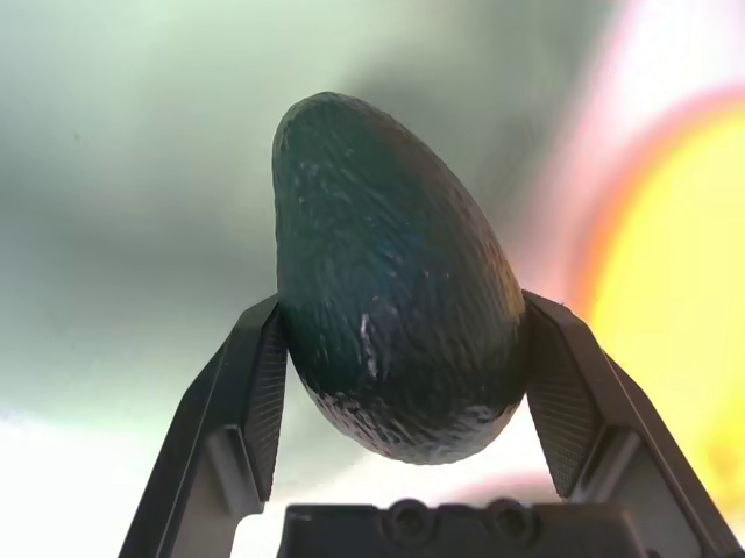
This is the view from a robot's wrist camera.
What's your best estimate of how long the dark green avocado is? -> around 8.9 centimetres
Report the depth value at the dark green avocado. -> around 10.1 centimetres
Does the dark green avocado have a width larger than 8.2 centimetres? Yes or no? -> no
